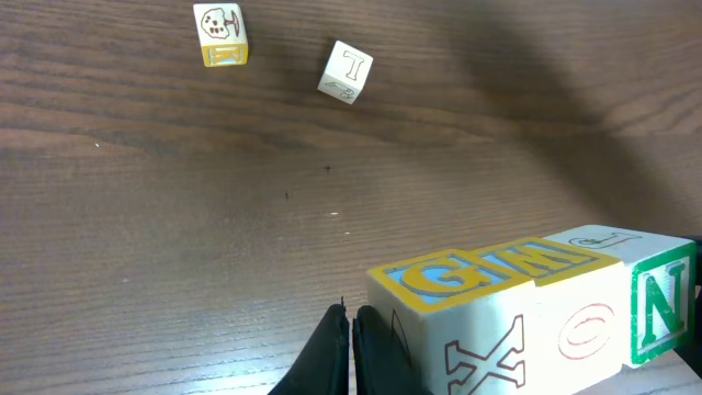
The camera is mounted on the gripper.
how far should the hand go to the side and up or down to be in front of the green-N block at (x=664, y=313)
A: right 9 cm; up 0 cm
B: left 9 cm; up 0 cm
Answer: A
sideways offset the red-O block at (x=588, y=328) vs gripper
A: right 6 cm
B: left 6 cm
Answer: A
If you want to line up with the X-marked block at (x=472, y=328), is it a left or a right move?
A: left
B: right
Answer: B
